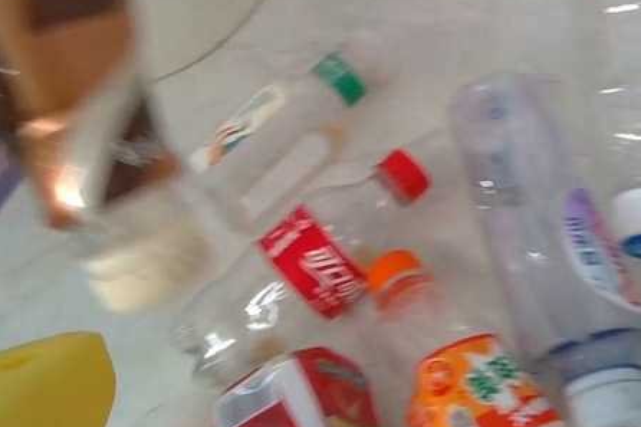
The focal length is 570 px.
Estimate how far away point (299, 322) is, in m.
0.296
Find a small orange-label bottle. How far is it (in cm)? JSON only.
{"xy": [467, 398], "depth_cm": 20.8}
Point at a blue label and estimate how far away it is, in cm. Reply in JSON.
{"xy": [568, 243], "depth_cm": 23.3}
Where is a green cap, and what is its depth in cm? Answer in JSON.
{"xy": [341, 79], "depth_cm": 38.4}
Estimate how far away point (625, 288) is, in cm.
22.2
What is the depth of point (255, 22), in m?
0.571
